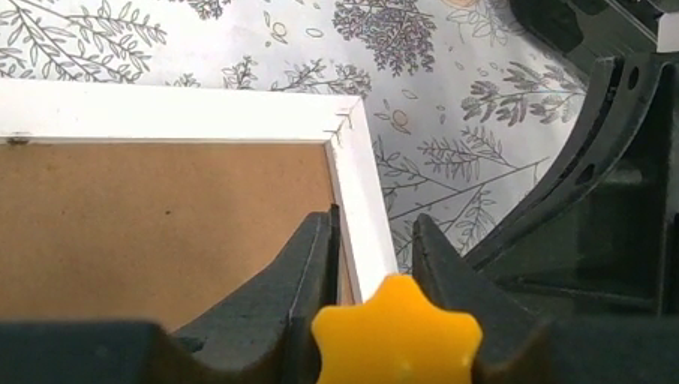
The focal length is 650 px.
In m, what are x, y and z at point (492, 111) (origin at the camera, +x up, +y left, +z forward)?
(0.040, -0.076, 0.313)

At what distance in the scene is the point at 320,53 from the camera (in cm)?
26.9

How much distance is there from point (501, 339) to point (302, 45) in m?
0.208

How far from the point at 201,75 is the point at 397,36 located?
0.101 m

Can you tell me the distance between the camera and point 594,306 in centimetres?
19.8

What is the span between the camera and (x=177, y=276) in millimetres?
192

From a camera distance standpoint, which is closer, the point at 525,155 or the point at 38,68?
the point at 38,68

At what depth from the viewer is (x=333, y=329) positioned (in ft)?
0.259

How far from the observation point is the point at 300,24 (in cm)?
26.8

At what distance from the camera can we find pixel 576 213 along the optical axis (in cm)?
19.6

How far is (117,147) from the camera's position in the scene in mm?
194

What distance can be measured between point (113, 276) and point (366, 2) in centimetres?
17.2

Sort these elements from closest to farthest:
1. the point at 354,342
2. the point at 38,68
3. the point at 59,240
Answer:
1. the point at 354,342
2. the point at 59,240
3. the point at 38,68

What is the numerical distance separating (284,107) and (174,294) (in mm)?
72

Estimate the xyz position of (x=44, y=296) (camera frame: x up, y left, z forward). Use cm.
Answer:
(-2.6, 7.6, 17.4)

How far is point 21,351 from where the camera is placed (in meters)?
0.036

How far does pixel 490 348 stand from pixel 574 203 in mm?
165

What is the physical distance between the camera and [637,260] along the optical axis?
197 mm

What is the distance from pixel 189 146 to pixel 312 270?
0.368 ft

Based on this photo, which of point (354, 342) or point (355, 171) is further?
point (355, 171)

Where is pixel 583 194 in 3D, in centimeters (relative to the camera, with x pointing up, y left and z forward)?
(-0.1, -7.4, 19.1)

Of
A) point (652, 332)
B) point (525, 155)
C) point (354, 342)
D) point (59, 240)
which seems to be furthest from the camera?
point (525, 155)
